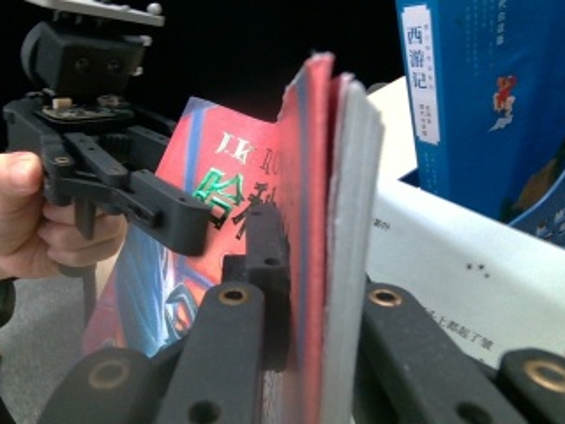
1. The cover near (x=228, y=189) — depth?
Roughly 6.4 inches from the viewpoint.
2. The point at (x=489, y=52) — depth?
Roughly 9.3 inches from the viewpoint.
3. The point at (x=7, y=253) — depth?
Roughly 8.6 inches from the viewpoint.
4. The point at (x=66, y=64) — depth?
Roughly 7.3 inches from the viewpoint.
5. The point at (x=530, y=78) — depth?
Roughly 10.2 inches from the viewpoint.
6. The point at (x=2, y=347) — depth?
Roughly 55.1 inches from the viewpoint.
